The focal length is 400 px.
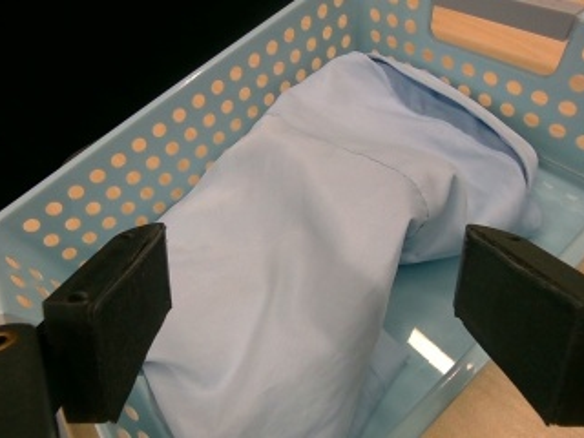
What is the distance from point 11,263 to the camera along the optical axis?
0.203 meters

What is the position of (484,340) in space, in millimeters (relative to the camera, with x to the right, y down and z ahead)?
(42, 27, 89)

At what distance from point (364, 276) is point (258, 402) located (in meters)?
0.060

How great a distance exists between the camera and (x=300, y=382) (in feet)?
0.466

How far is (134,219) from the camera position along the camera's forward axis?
25.7cm

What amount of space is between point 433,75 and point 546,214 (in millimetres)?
114

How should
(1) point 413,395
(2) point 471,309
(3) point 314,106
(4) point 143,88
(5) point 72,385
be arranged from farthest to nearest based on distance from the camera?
(4) point 143,88 → (3) point 314,106 → (1) point 413,395 → (2) point 471,309 → (5) point 72,385

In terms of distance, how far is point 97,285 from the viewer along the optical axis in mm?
67

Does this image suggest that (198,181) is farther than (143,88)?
No

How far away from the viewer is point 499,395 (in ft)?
0.601

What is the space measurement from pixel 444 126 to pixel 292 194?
4.24 inches

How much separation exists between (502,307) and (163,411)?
13.5cm

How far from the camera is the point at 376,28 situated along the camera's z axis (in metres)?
0.282

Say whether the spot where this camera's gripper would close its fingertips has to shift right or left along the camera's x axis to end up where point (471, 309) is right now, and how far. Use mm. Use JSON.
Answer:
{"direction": "right", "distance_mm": 37}

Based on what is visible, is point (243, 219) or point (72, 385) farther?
point (243, 219)

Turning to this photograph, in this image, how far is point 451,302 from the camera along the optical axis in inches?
8.16

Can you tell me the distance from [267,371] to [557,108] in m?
0.206

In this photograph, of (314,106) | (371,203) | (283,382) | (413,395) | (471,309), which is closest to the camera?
(471,309)

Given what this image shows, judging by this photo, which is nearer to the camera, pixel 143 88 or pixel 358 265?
pixel 358 265

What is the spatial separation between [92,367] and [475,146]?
219 millimetres

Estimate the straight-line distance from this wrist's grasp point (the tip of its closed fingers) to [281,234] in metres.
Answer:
0.079

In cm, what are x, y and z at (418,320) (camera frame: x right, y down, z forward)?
(6.5, 5.2, 20.6)

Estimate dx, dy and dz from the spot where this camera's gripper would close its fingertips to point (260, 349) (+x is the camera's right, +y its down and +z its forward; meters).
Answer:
(-0.016, 0.044, 0.039)

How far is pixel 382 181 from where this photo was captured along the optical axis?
173 mm

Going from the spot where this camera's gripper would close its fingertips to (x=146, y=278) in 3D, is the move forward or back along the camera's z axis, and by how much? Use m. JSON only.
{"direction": "back", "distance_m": 0.030}

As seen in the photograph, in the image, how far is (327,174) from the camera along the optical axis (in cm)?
18.7

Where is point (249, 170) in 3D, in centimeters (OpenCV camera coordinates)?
(-2.5, -2.8, 23.1)
